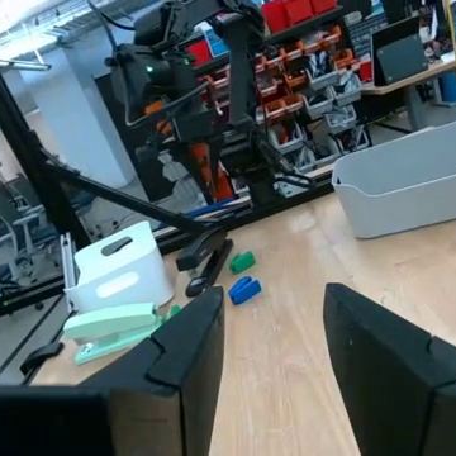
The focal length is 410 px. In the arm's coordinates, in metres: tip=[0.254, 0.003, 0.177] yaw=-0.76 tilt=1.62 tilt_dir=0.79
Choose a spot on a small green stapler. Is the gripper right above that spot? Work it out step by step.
Small green stapler: pixel (109, 328)
Where the gripper would land: below the image
Offset right in the image ~ -0.230 m
Offset up in the image ~ 0.342 m
Image right, in the arm's axes = (cos(yaw), sin(yaw)) = (cos(-0.76), sin(-0.76)) = (0.725, -0.689)
Image up, in the arm's axes = (-sin(yaw), cos(yaw)) = (0.689, 0.725)
Move = offset right * image right + offset up * image up = -0.230 * (0.725, -0.689) + 0.342 * (0.689, 0.725) = (0.069, 0.406) m
Target = tip + move = (0.254, 0.003) + (0.069, 0.406) = (0.323, 0.409) m
Length of the move = sqrt(0.069**2 + 0.406**2) = 0.412 m
Lined up (within 0.02 m)? 0.412 >= 0.02, so no
